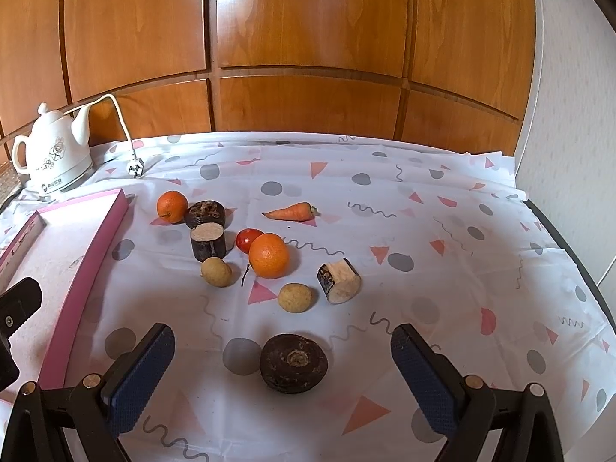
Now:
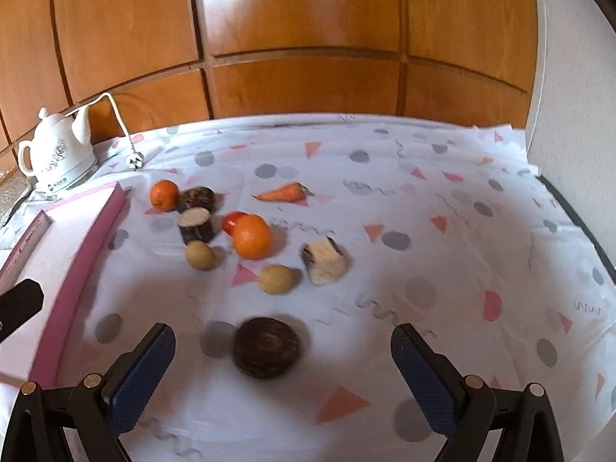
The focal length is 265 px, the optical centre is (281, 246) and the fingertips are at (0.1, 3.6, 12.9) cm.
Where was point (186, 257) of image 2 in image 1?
[201, 272]
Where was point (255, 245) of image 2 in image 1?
[275, 264]
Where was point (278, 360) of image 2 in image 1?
[309, 375]
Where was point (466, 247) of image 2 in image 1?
[462, 268]
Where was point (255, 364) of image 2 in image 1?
[286, 380]
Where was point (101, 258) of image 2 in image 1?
[105, 268]
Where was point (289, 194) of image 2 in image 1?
[298, 213]
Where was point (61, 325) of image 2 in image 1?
[67, 337]
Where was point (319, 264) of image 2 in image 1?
[338, 284]
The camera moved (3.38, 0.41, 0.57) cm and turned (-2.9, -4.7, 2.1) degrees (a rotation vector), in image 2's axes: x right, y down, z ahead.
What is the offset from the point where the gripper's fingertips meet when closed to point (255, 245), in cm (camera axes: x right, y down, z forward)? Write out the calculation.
In image 1: (275, 264)
Lens distortion: small
Corrected for the turn = (275, 264) rotated by (2.9, 4.7, -2.1) degrees = (297, 250)
Shift in x = 297 - 255 = 42 px
Pixels from centre = 297 - 281 = 16 px
Depth = (focal length * move right - pixels from centre * move ahead) / shift = (265 * 3.38 - 16 * 0.57) / 42 = (895.7 - 9.12) / 42 = 886.58 / 42 = 21.1 cm
Right of the camera = (x - centre x) * depth / focal length = (255 - 281) * 21.1 / 265 = -2.1 cm
Down from the camera = (y - centre y) * depth / focal length = (245 - 246) * 21.1 / 265 = -0.1 cm
Offset = (right, down, depth) - fingertips = (-2.1, -0.1, 21.1) - (0.1, 3.6, 12.9) = (-2.2, -3.7, 8.2) cm
Between the fingers? no
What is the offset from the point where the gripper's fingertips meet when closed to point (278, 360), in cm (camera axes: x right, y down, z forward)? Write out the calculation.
In image 1: (309, 375)
Lens distortion: small
Corrected for the turn = (309, 375) rotated by (2.9, 4.7, -2.1) degrees = (335, 359)
Shift in x = 335 - 278 = 57 px
Pixels from centre = 335 - 281 = 54 px
Depth = (focal length * move right - pixels from centre * move ahead) / shift = (265 * 3.38 - 54 * 0.57) / 57 = (895.7 - 30.78) / 57 = 864.92 / 57 = 15.2 cm
Right of the camera: about -0.2 cm
Down from the camera: about 7.0 cm
Offset = (right, down, depth) - fingertips = (-0.2, 7.0, 15.2) - (0.1, 3.6, 12.9) = (-0.3, 3.4, 2.3) cm
Between the fingers? no
